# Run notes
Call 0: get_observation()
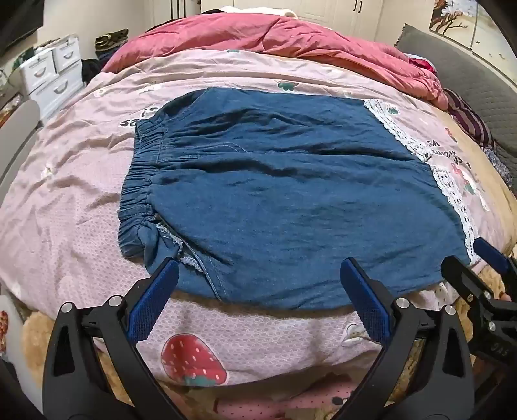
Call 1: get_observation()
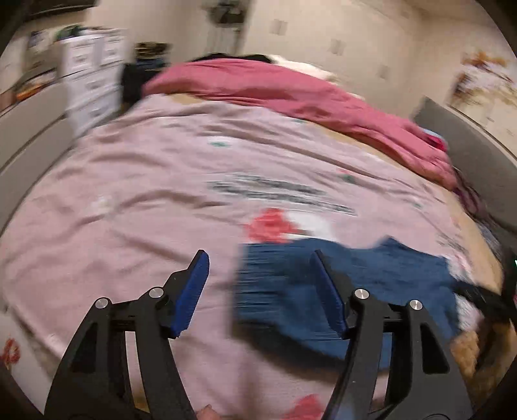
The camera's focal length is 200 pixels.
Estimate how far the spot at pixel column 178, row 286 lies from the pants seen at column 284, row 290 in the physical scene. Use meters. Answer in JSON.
{"result_m": 0.116}
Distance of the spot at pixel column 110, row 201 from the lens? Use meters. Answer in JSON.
{"result_m": 0.227}
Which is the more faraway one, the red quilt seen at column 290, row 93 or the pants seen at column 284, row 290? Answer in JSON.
{"result": "red quilt"}
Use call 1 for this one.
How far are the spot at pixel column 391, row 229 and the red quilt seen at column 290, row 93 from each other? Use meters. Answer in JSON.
{"result_m": 0.632}
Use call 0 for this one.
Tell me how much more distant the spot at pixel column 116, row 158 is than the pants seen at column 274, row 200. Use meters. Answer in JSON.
{"result_m": 0.034}
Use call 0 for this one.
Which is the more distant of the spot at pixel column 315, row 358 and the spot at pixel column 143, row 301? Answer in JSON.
{"result": "spot at pixel column 315, row 358"}
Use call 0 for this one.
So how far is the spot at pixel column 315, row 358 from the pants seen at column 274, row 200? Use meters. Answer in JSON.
{"result_m": 0.148}
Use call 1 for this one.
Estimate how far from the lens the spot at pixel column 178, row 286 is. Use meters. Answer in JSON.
{"result_m": 0.077}
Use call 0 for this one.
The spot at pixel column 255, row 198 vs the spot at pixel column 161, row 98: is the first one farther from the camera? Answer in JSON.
{"result": false}
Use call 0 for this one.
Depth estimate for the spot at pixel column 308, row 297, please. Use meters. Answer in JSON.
{"result_m": 0.137}
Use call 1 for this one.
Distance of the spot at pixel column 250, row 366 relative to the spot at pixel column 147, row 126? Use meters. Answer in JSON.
{"result_m": 0.447}
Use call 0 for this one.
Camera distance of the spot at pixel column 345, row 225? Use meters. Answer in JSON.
{"result_m": 0.174}
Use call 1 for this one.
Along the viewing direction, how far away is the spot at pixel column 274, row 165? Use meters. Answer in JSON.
{"result_m": 0.378}
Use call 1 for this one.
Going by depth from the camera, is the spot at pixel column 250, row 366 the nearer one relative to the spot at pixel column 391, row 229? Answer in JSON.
{"result": true}
